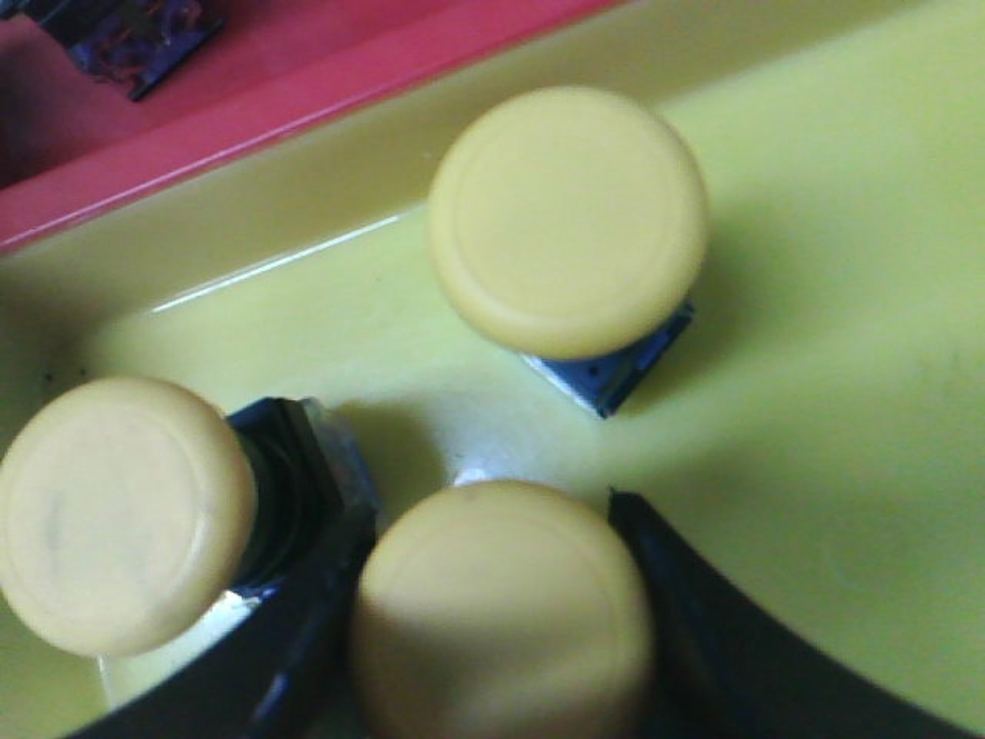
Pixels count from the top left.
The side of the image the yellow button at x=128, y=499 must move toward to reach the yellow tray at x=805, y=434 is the right.
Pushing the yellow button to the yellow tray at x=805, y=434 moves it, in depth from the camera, farther
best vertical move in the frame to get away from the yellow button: down
